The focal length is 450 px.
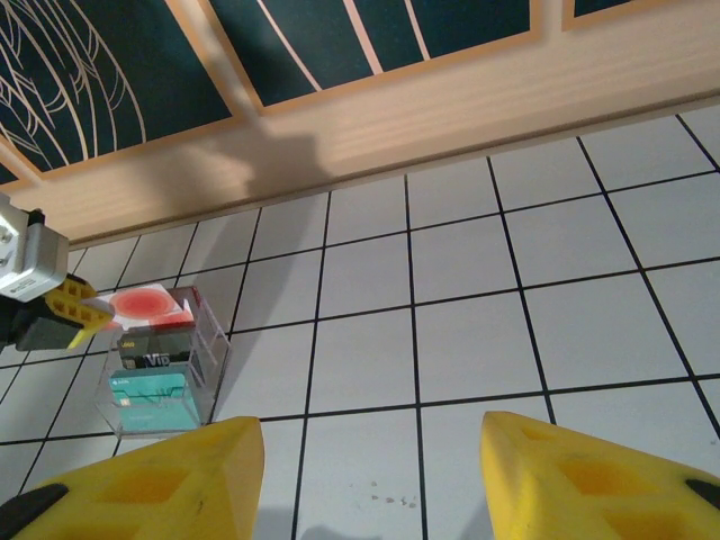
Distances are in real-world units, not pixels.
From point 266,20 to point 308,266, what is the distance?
262mm

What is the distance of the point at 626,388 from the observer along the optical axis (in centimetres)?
32.3

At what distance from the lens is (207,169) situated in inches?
23.81

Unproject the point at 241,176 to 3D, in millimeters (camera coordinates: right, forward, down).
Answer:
(-163, 610, -136)

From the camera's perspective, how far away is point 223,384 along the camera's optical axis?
43.9cm

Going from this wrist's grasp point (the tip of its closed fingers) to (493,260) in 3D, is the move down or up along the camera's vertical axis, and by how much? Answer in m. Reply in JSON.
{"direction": "up", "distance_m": 0.048}

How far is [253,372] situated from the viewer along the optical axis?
0.436 m

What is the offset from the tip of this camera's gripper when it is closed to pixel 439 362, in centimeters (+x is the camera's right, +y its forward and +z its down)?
(6.6, 28.9, 4.1)

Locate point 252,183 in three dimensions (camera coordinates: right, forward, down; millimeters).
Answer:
(-150, 621, -127)

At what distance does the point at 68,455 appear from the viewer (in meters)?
0.442

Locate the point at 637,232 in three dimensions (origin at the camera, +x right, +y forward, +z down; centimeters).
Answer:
(25.2, 40.1, -3.8)

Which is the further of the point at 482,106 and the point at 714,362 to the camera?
the point at 482,106

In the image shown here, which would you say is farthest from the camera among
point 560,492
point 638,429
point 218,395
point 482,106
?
point 482,106

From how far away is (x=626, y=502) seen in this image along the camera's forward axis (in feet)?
0.189

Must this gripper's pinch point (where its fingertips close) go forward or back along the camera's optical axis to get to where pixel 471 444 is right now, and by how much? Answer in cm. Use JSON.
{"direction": "forward", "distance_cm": 24.0}

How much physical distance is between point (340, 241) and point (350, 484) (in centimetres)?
26.4

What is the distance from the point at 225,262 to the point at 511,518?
1.702 feet

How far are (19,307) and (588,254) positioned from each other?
472 millimetres

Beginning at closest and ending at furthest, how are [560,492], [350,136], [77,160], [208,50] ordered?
1. [560,492]
2. [208,50]
3. [350,136]
4. [77,160]

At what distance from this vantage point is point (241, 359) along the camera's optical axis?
0.451m

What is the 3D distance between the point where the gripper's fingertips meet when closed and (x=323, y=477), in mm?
290

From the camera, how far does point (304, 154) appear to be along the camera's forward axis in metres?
0.581

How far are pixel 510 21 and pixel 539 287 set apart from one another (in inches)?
10.87

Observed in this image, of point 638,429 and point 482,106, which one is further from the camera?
point 482,106

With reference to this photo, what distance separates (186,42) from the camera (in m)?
0.479

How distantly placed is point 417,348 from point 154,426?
0.826 feet
